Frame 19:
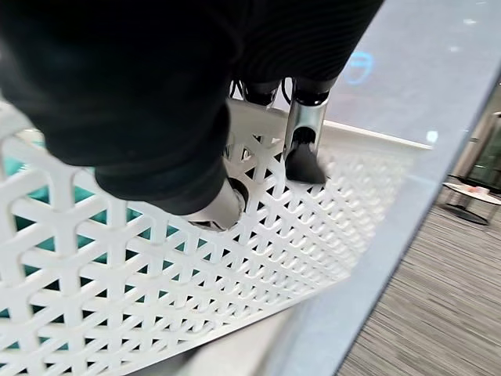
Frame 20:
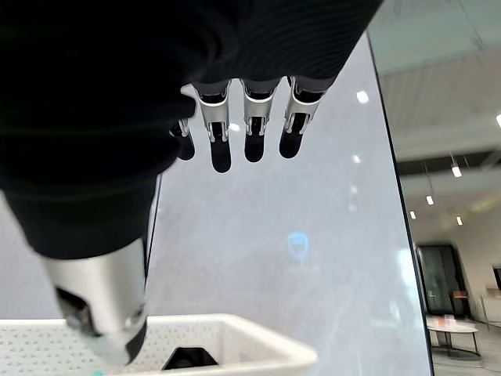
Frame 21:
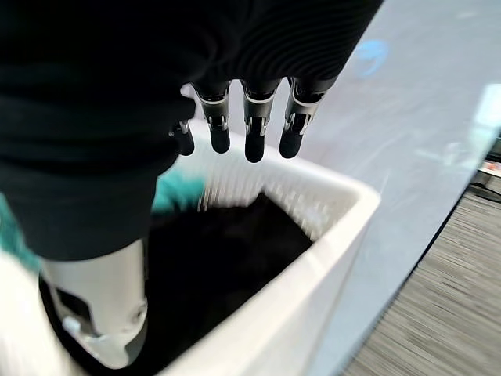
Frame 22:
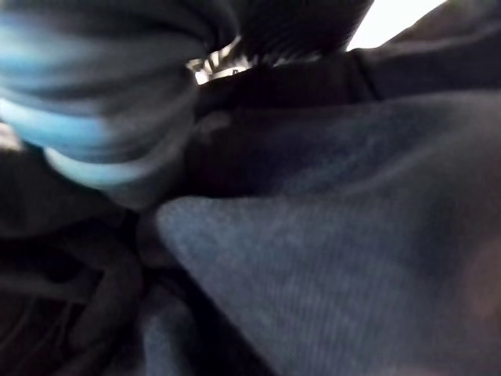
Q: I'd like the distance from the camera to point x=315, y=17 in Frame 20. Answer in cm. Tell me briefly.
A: The depth at point x=315, y=17 in Frame 20 is 6.5 centimetres.
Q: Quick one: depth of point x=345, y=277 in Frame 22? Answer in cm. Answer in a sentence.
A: The range from the camera to point x=345, y=277 in Frame 22 is 6.1 centimetres.
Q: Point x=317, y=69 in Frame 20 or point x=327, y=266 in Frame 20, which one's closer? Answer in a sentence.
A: Weighing point x=327, y=266 in Frame 20 against point x=317, y=69 in Frame 20 for camera distance, the nearer is point x=317, y=69 in Frame 20.
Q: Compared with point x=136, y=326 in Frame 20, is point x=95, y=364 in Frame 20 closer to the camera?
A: No.
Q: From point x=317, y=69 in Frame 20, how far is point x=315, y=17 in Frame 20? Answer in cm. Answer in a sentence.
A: The segment joining point x=317, y=69 in Frame 20 and point x=315, y=17 in Frame 20 has a length of 2.5 centimetres.
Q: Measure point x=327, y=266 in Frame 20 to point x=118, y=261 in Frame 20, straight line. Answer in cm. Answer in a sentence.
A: The distance from point x=327, y=266 in Frame 20 to point x=118, y=261 in Frame 20 is 55.9 centimetres.
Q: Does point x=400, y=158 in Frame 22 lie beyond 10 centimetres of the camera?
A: No.
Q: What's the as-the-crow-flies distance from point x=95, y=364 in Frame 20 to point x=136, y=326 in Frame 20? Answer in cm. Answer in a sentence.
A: Taking depth into account, point x=95, y=364 in Frame 20 and point x=136, y=326 in Frame 20 are 32.4 centimetres apart.
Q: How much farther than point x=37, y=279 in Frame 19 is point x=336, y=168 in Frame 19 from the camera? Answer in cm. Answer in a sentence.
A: The camera's distance to point x=336, y=168 in Frame 19 is greater than its distance to point x=37, y=279 in Frame 19 by 6.6 centimetres.
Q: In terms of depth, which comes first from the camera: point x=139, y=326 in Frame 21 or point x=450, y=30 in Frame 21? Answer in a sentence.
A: Of point x=139, y=326 in Frame 21 and point x=450, y=30 in Frame 21, the lower depth value goes to point x=139, y=326 in Frame 21.
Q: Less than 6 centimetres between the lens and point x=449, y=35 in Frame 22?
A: No.
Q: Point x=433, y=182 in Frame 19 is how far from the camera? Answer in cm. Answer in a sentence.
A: Judging by eye, point x=433, y=182 in Frame 19 is 45.0 centimetres from the camera.
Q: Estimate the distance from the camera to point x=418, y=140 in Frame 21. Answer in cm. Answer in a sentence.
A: Relative to the camera, point x=418, y=140 in Frame 21 sits at a depth of 46.2 centimetres.
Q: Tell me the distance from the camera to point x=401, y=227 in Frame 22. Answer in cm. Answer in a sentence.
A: The distance between the lens and point x=401, y=227 in Frame 22 is 5.9 centimetres.
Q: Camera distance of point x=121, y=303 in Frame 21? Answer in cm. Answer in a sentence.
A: Point x=121, y=303 in Frame 21 lies at roughly 7.7 centimetres from the camera.
